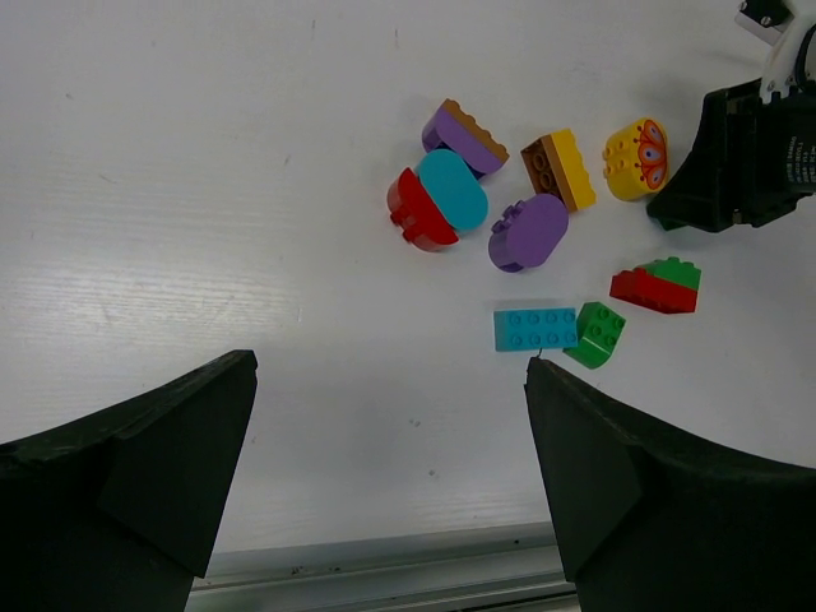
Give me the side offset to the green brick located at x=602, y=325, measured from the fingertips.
The left/right gap between the gripper fingers and the green brick located at x=602, y=325 measures 16.2 cm right.

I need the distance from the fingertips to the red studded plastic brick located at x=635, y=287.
The separation between the fingertips and the red studded plastic brick located at x=635, y=287 measures 32.0 cm.

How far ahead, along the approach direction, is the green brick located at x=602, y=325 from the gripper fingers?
Along where the gripper points, the separation between its tips and the green brick located at x=602, y=325 is 16.7 cm.

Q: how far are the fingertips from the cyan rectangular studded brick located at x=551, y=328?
The distance separating the cyan rectangular studded brick located at x=551, y=328 from the fingertips is 26.8 cm.

